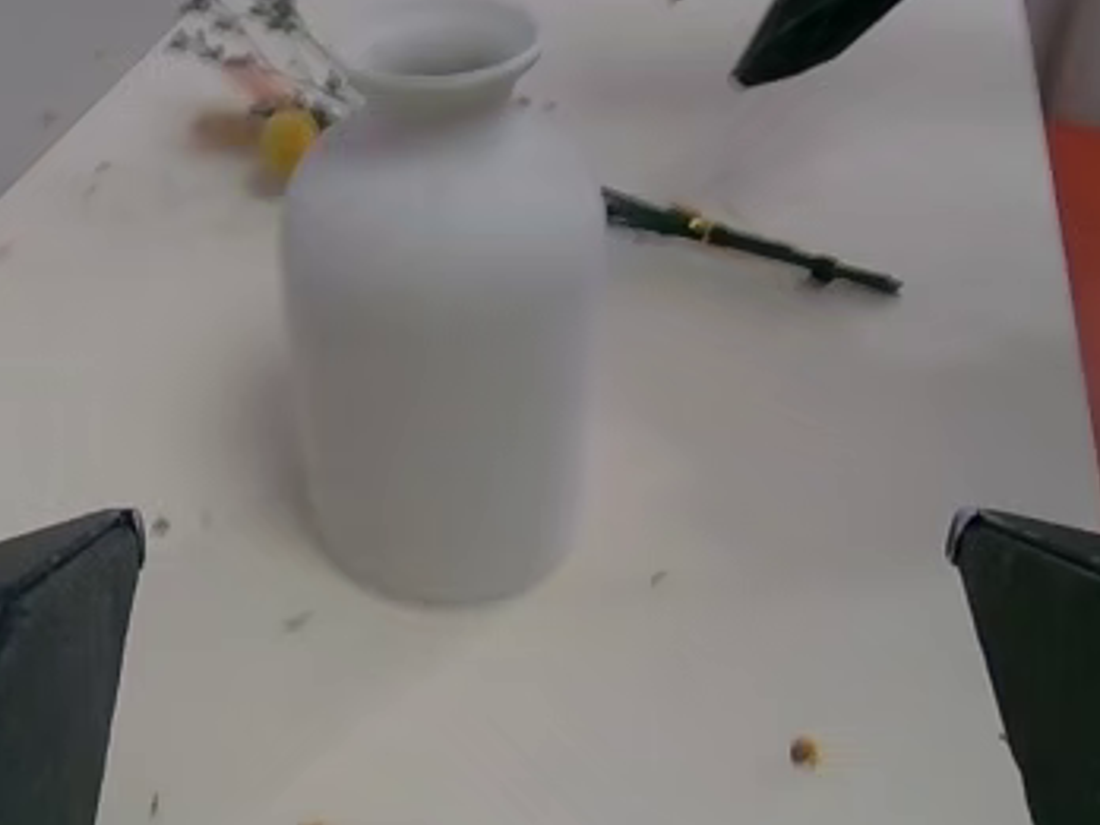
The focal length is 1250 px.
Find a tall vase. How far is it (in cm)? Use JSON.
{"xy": [440, 219], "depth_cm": 25.1}
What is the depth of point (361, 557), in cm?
31.5
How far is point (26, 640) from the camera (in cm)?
7.8
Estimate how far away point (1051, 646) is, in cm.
8.8
